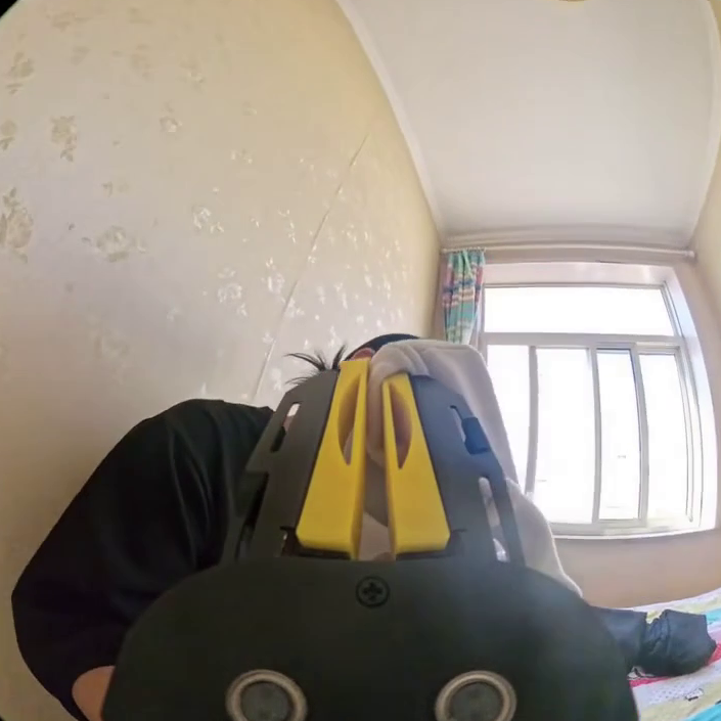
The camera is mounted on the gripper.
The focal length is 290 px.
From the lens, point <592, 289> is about 7.7 ft away.
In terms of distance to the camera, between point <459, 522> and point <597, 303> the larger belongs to point <597, 303>.
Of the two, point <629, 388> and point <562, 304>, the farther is point <562, 304>.
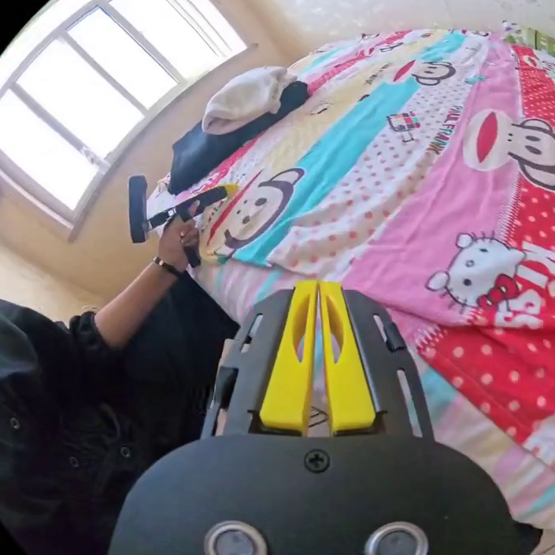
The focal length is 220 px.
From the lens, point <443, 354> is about 0.5 ft away.
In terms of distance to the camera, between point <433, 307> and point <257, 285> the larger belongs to point <257, 285>.
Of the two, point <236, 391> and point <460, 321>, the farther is point <460, 321>.
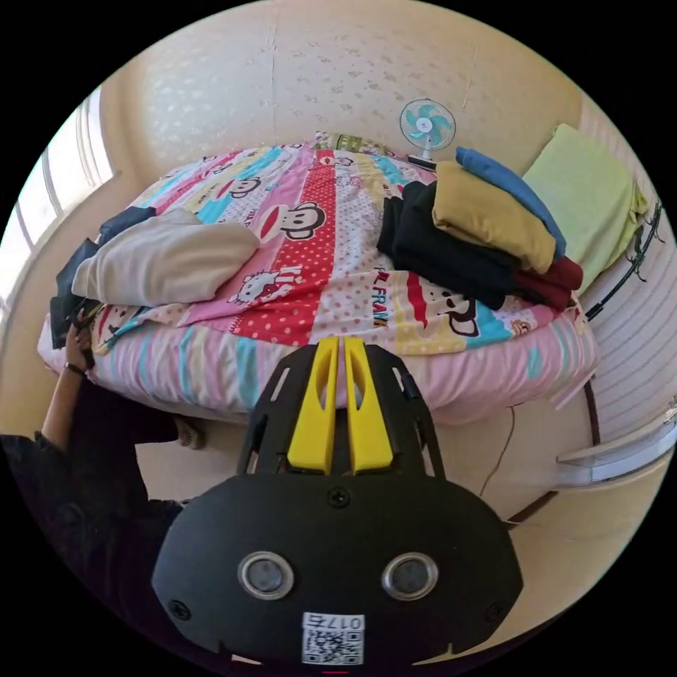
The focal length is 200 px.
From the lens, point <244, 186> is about 2.1 ft away.
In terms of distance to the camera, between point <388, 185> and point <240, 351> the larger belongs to point <388, 185>.
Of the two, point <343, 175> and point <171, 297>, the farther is point <343, 175>.
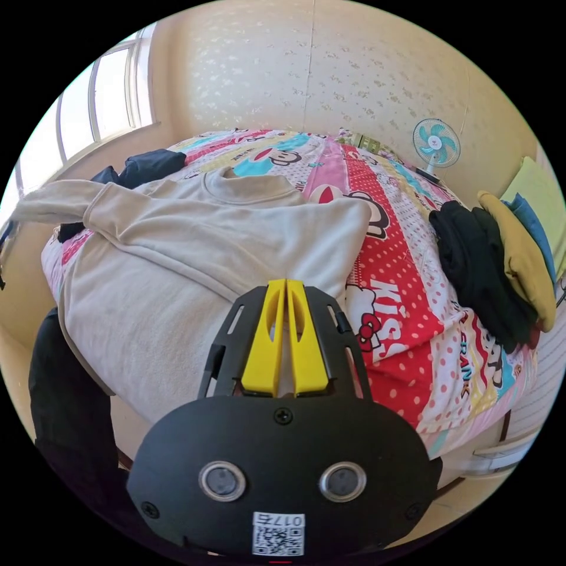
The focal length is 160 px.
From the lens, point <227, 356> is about 0.2 ft away.
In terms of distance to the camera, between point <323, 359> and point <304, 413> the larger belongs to point <323, 359>.
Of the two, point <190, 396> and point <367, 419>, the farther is point <190, 396>.
